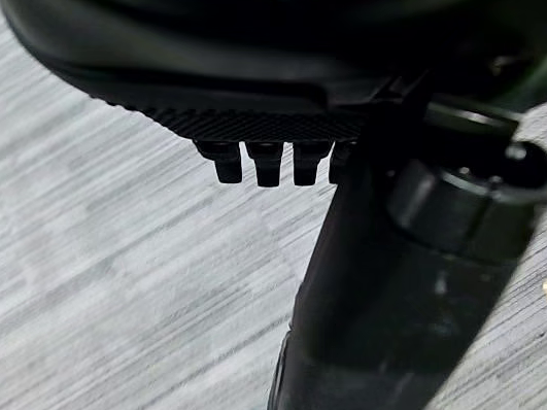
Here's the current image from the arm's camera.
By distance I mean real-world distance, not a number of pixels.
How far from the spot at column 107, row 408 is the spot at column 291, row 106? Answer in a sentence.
The 3D distance between the spot at column 291, row 106 and the spot at column 107, row 408 comes to 0.713 metres.
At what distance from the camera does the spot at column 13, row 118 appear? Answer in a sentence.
The spot at column 13, row 118 sits 0.790 metres from the camera.
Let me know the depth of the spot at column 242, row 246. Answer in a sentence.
Seen from the camera, the spot at column 242, row 246 lies at a depth of 0.626 metres.
